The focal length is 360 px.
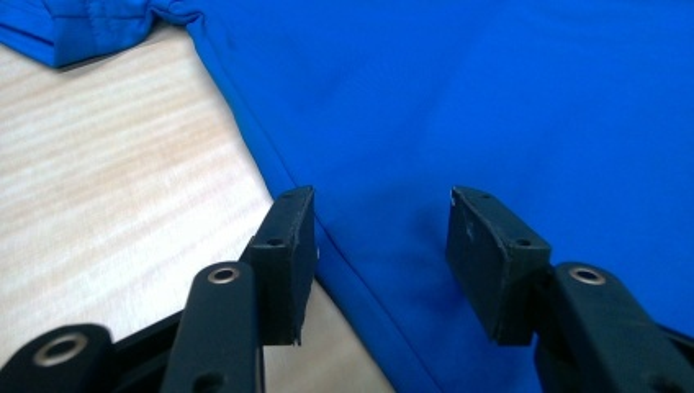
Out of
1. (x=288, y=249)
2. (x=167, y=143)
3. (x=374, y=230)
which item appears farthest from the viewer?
(x=167, y=143)

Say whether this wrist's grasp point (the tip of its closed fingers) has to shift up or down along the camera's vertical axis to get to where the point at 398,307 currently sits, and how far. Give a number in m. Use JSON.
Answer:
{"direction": "down", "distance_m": 0.022}

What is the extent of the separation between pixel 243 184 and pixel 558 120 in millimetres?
124

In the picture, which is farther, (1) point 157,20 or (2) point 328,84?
(1) point 157,20

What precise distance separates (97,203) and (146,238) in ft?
0.08

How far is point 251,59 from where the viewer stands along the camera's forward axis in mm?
155

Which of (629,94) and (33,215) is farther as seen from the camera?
(629,94)

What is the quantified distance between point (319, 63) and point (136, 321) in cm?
11.8

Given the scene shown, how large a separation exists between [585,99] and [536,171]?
5.1 centimetres

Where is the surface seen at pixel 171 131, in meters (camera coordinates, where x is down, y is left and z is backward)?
(-0.025, 0.067, -0.136)

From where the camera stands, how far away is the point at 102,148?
13.2 centimetres

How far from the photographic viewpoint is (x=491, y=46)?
16.3 cm

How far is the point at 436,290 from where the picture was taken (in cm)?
9.4

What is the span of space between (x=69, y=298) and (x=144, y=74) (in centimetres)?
9.6

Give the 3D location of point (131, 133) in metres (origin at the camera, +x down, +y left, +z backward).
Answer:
(-0.024, 0.082, -0.135)

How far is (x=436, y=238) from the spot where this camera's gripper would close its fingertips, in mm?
19

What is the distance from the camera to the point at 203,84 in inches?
5.84

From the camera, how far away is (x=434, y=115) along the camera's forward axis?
13.7cm

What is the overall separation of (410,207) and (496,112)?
63 millimetres

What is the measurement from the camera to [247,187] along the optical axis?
123 millimetres

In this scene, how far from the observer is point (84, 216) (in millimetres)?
117

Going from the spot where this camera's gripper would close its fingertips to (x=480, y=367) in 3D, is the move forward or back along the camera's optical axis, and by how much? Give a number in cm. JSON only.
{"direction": "back", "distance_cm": 2.7}

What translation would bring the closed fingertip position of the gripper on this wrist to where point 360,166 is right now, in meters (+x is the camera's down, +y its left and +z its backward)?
(-0.017, 0.006, -0.006)

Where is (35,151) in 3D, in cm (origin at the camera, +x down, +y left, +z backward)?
(-1.7, 11.6, -13.1)

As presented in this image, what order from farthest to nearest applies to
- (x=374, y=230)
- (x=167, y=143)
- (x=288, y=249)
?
(x=167, y=143) > (x=374, y=230) > (x=288, y=249)

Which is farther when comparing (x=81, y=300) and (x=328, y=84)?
(x=328, y=84)

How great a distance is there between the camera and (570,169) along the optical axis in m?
0.12
